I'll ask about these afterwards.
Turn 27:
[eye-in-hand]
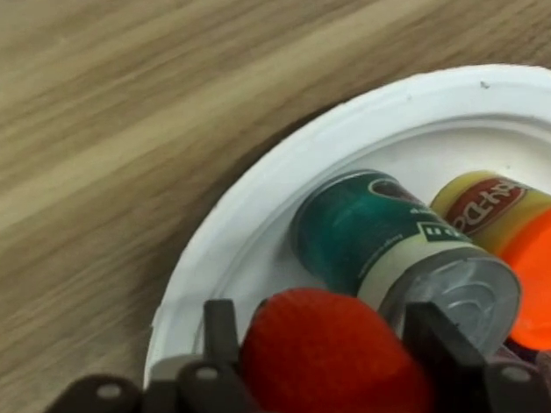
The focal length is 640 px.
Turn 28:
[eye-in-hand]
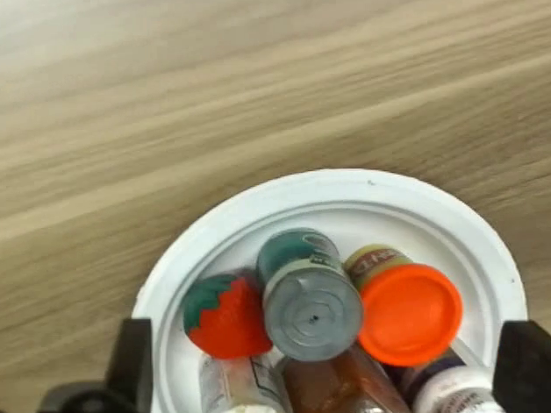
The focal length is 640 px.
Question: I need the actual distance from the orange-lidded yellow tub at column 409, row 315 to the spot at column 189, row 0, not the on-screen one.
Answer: ~18.1 centimetres.

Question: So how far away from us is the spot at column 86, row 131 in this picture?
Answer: ~31.7 centimetres.

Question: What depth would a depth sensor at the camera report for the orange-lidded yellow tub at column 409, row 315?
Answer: ~30.8 centimetres.

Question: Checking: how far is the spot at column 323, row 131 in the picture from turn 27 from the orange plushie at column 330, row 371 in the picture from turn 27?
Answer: ~8.6 centimetres.

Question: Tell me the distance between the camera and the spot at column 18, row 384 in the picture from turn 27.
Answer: ~21.9 centimetres.

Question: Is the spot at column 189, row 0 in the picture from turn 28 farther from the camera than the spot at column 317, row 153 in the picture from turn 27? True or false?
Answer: True.

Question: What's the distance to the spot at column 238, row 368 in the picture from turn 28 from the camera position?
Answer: ~31.7 centimetres.

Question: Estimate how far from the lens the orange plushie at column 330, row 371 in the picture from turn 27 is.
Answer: ~14.0 centimetres.

